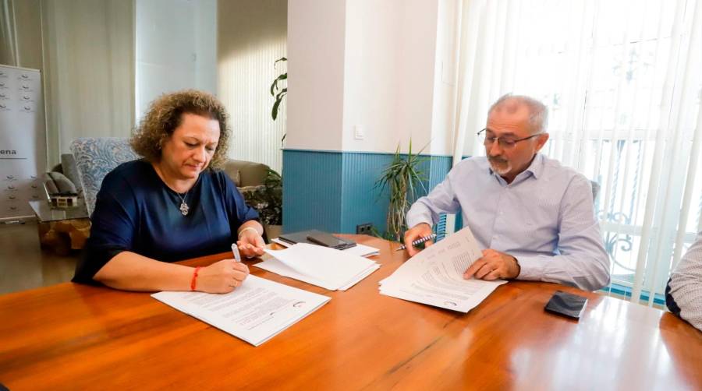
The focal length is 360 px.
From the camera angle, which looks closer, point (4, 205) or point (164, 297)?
point (164, 297)

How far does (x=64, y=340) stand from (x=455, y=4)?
311 cm

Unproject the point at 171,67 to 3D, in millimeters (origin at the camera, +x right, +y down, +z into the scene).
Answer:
(-2922, -2095, 5863)

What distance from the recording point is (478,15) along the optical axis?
272 cm

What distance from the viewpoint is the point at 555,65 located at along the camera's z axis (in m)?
2.43

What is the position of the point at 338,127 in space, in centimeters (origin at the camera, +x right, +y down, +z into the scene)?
(-9, -51, 266)

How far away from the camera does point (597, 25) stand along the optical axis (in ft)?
7.31

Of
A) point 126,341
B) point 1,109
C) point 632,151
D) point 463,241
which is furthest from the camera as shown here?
point 1,109

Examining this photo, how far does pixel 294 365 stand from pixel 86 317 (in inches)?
17.0

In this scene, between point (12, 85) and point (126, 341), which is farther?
point (12, 85)

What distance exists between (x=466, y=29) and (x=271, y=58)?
2639mm

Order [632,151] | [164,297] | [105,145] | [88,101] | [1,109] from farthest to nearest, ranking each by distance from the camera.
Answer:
[88,101]
[1,109]
[632,151]
[105,145]
[164,297]

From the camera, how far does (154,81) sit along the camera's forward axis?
5754 millimetres

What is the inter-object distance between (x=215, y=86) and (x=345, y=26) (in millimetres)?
3966

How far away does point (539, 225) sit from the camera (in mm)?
1302

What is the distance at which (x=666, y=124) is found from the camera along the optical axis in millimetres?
1992

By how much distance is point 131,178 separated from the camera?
1.08 meters

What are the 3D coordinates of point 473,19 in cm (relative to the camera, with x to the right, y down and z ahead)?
(93, -134, 273)

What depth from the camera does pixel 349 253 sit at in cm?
113

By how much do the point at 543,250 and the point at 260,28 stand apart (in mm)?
4554

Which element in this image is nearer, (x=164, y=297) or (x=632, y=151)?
(x=164, y=297)

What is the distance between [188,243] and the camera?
1164mm

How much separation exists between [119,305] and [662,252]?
2.62 m
